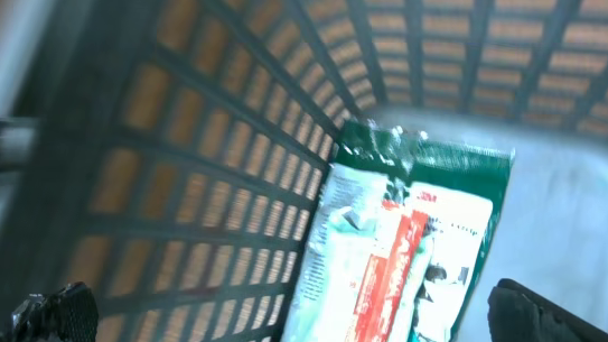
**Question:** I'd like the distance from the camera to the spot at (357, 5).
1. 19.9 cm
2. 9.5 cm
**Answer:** 1

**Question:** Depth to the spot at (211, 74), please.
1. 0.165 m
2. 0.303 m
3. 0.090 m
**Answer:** 1

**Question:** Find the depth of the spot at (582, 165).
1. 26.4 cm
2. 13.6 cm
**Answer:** 1

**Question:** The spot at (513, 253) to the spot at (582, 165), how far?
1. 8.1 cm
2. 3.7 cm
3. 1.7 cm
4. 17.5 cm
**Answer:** 1

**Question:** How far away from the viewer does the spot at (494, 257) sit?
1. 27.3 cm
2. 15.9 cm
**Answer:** 1

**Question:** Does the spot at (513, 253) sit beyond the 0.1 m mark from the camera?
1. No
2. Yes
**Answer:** 2

